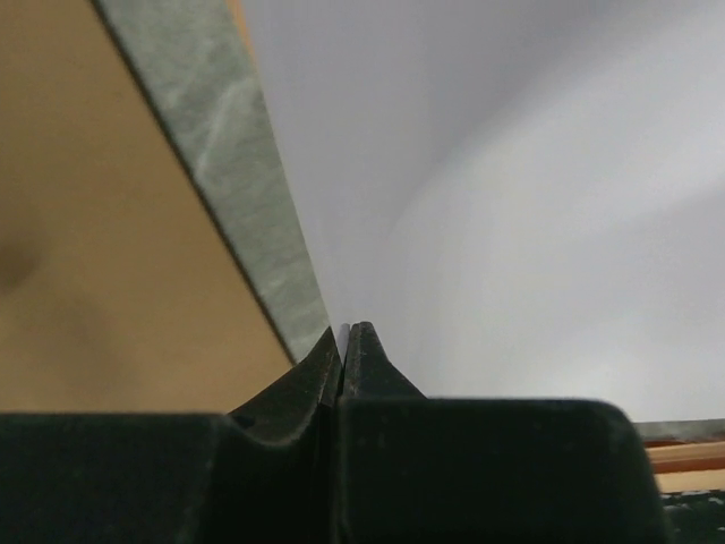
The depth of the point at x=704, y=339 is 241 mm.
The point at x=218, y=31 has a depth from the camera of 234 mm.
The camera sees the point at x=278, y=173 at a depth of 259 mm.
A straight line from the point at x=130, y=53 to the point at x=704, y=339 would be 324 mm long.
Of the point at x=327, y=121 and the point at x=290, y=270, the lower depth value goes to the point at x=327, y=121.
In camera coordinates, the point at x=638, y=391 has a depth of 263 mm.
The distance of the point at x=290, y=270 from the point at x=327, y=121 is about 89 mm.
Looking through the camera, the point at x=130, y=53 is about 250 mm away.
